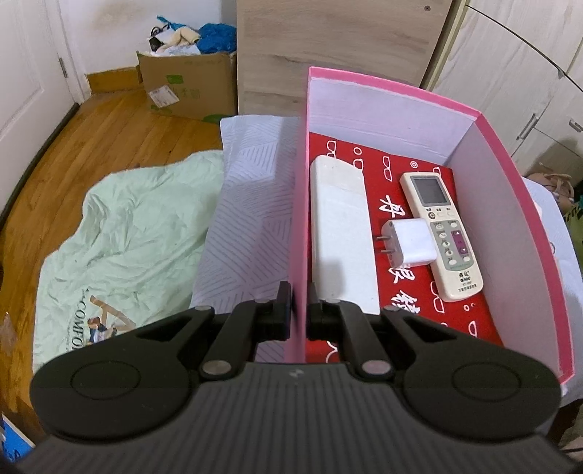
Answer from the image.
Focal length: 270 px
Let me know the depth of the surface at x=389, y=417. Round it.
approx. 4cm
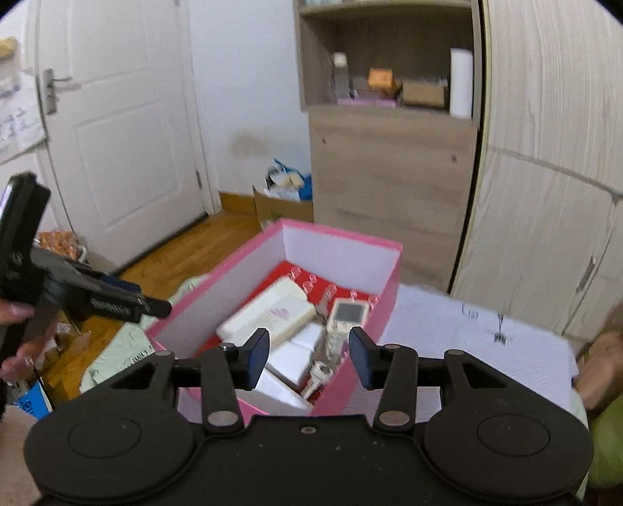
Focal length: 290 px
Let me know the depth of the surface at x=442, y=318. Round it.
approx. 42cm
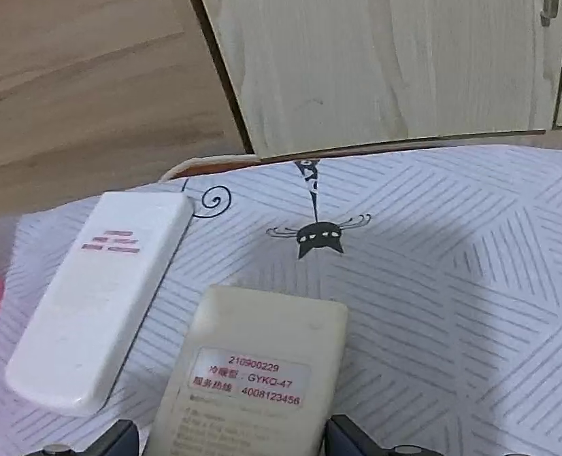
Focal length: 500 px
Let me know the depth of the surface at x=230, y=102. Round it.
approx. 61cm
